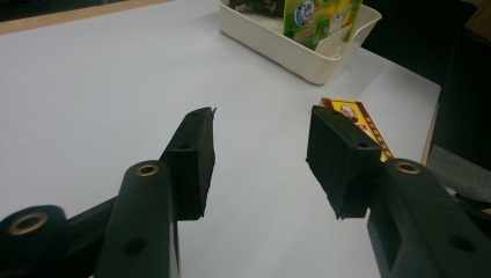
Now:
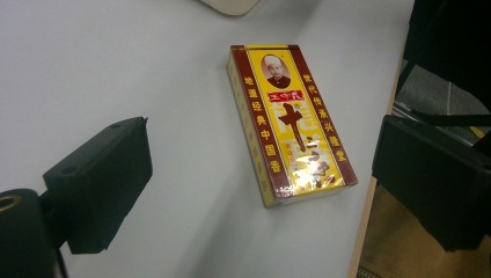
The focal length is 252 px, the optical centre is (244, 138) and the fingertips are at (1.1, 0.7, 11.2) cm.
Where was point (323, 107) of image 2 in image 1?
[379, 135]
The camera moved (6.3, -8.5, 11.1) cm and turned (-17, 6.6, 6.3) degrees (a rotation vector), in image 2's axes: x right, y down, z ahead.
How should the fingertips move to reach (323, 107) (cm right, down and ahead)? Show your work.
Match in image 1: (379, 135)
Lens distortion: small
Corrected for the turn = (379, 135) rotated by (17, -6.6, -6.3) degrees = (345, 46)
Parallax in y = 46 − 107 = -61 px
Pixels from centre = 46 − 138 = -92 px
Depth = (focal length × move down − pixels from centre × move ahead) ÷ parallax = (252 × (-8.5) − (-92) × 11.1) ÷ (-61) = (-2142 − (-1021.2)) ÷ (-61) = -1120.8 ÷ (-61) = 18.4 cm
Right of the camera = (x − centre x) × depth ÷ focal length = (323 − 244) × 18.4 ÷ 252 = 5.8 cm
Down from the camera = (y − centre y) × depth ÷ focal length = (107 − 138) × 18.4 ÷ 252 = -2.3 cm
Offset = (right, down, depth) − fingertips = (5.8, -2.3, 18.4) − (1.1, 0.7, 11.2) = (4.7, -3.0, 7.2) cm
Between the fingers? no
